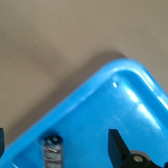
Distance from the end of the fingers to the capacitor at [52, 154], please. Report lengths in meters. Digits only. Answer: 0.083
